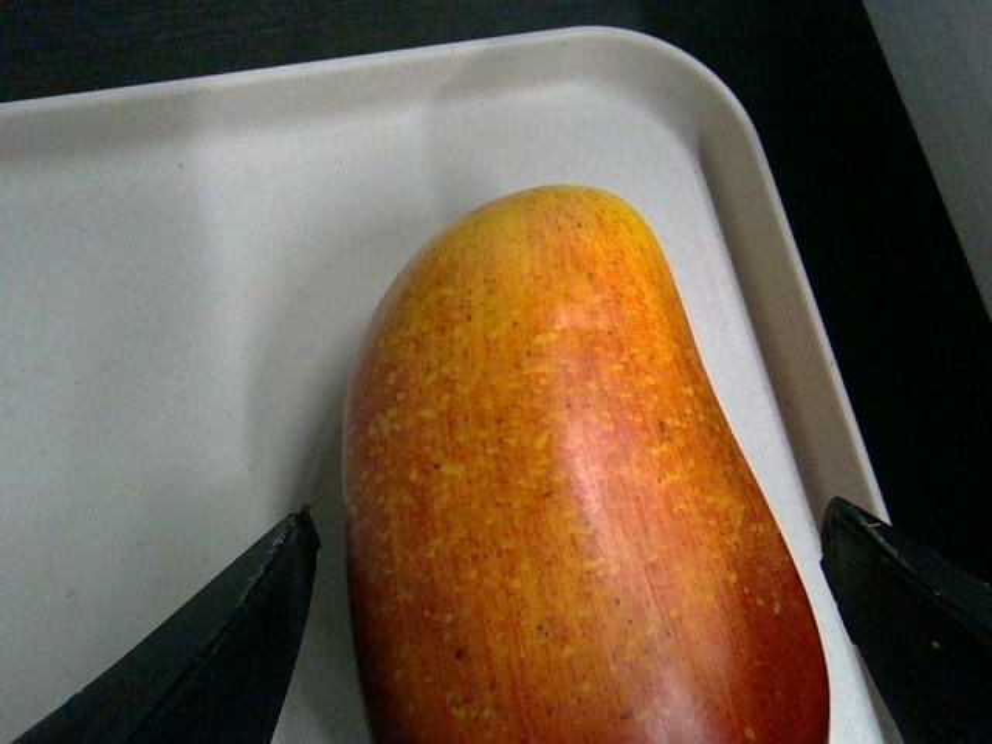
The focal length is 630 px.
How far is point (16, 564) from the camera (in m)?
0.115
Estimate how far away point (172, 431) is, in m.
0.123
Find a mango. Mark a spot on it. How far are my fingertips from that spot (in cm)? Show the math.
Where the fingertips would meet: pixel (566, 527), depth ≈ 10.0 cm
Mango: pixel (574, 498), depth ≈ 7.0 cm
Ahead = object depth − fingertip depth = 7.0 − 10.0 = -3.0 cm
Right of the fingertips ≈ -0.2 cm
Down from the fingertips ≈ -1.0 cm
Straight-line distance = √(ahead² + right² + down²) = √((-3.0)² + (-0.2)² + (-1.0)²) = 3.2 cm
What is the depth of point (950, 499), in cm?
14.1
